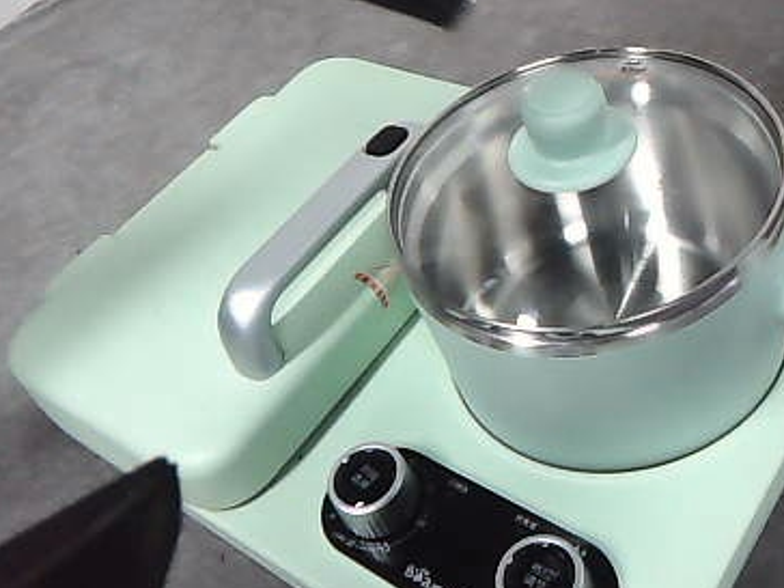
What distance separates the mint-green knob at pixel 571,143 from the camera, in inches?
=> 13.9 in
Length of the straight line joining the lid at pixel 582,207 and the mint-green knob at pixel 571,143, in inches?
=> 0.9 in
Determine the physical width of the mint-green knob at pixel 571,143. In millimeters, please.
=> 42 mm
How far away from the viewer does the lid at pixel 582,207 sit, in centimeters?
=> 35.7 cm
